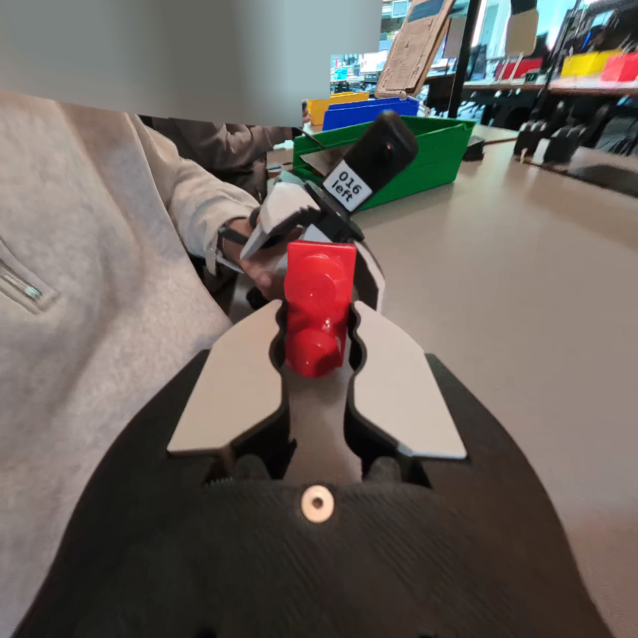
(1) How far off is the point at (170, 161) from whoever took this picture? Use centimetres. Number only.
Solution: 34.3
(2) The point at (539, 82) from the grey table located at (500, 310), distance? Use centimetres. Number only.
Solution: 259.6
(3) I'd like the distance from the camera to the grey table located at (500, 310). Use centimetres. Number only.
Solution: 27.1
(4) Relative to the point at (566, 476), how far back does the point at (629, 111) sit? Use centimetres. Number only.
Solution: 124.2
